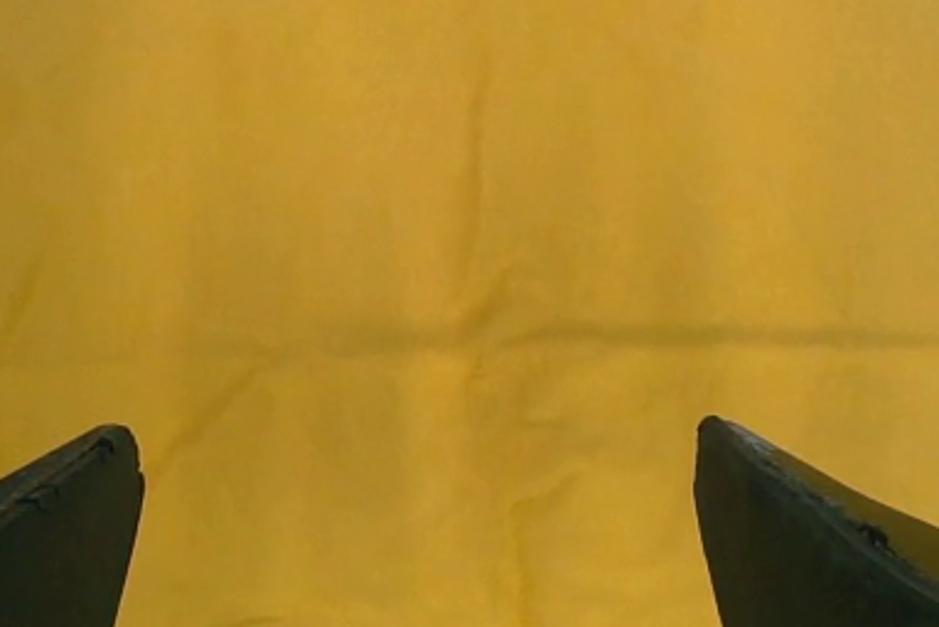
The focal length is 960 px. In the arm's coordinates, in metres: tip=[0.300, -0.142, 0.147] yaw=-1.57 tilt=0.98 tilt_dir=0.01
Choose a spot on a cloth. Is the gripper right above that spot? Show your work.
Cloth: at (401, 124)
Where the gripper would land: (420, 439)
Gap right in the picture ≈ -0.006 m
Gap up in the picture ≈ 0.091 m
Picture right, in the arm's axes = (cos(yaw), sin(yaw)) = (cos(-1.57), sin(-1.57)) = (0.001, -1.000)
Picture up, in the arm's axes = (-sin(yaw), cos(yaw)) = (1.000, 0.001)
Move = gap right * picture right + gap up * picture up = -0.006 * (0.001, -1.000) + 0.091 * (1.000, 0.001) = (0.091, 0.006) m
New position = tip + move = (0.300, -0.142) + (0.091, 0.006) = (0.391, -0.136) m
Distance to move = sqrt(0.091^2 + 0.006^2) = 0.091 m
Lined up (within 0.02 m)? 0.091 >= 0.02, so no
